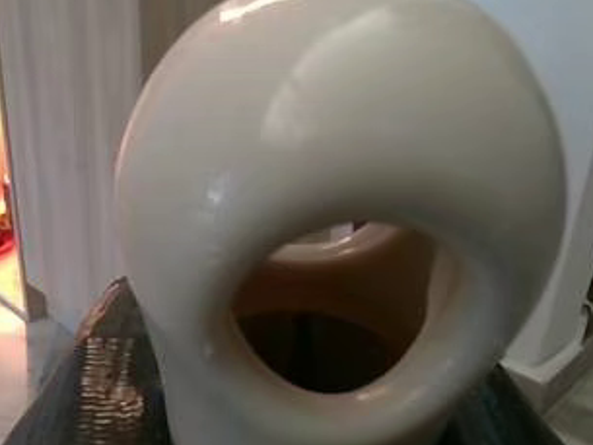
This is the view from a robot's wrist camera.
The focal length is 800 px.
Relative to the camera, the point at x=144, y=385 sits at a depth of 0.066 m.
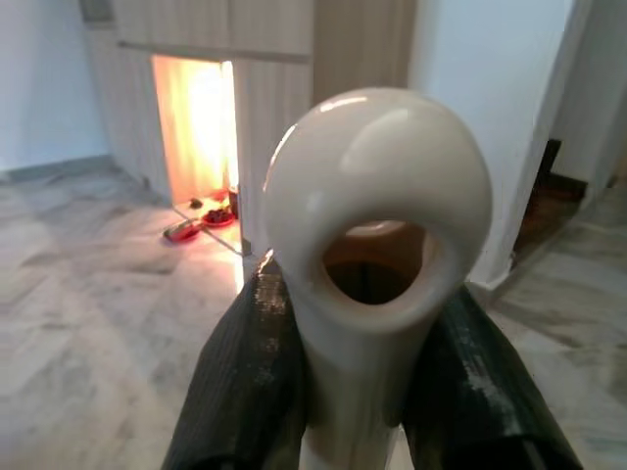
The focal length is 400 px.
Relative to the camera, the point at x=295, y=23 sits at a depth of 1.027 m.
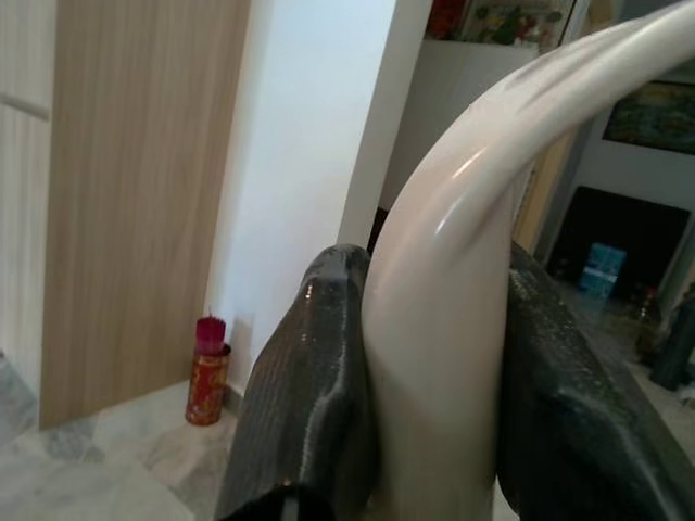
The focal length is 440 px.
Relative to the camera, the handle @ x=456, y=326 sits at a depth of 0.058 m.
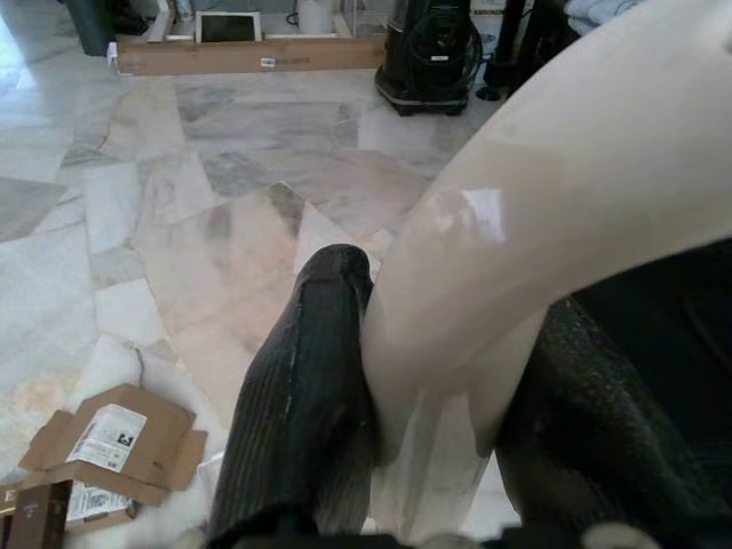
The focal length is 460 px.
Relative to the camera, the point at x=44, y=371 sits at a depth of 0.859 m.
